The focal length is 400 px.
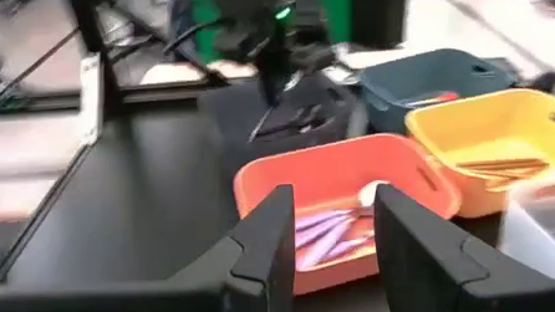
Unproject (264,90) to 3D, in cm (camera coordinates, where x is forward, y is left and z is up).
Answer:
(57.0, 1.8, 9.3)

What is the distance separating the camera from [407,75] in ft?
2.174

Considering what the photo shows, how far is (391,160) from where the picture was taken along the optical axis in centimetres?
49.1

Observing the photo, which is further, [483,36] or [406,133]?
[483,36]

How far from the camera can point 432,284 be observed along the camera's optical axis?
0.231ft

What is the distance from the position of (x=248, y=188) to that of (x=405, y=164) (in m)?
0.192

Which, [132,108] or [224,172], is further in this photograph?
[132,108]

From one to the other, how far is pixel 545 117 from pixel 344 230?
318mm

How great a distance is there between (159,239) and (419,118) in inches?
14.00

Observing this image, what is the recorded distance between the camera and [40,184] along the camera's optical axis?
0.597 metres

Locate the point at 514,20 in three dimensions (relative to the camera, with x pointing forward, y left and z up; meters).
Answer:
(3.245, -1.984, 1.133)

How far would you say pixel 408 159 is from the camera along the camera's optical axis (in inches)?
18.71

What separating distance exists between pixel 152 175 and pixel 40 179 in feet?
0.564

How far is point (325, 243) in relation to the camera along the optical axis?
1.437 feet

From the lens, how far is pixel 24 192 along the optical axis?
23.08 inches

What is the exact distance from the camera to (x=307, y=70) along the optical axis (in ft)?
1.603

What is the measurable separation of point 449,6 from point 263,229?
163.38 inches

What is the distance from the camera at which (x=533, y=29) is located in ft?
10.085

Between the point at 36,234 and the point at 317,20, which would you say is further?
the point at 317,20

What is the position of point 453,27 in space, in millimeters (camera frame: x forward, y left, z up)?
(3180, -1431, 1039)

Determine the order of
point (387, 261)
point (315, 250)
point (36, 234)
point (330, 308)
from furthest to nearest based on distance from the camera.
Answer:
point (36, 234), point (315, 250), point (330, 308), point (387, 261)

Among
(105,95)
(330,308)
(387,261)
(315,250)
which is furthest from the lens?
(105,95)

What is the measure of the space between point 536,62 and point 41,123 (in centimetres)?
292.1
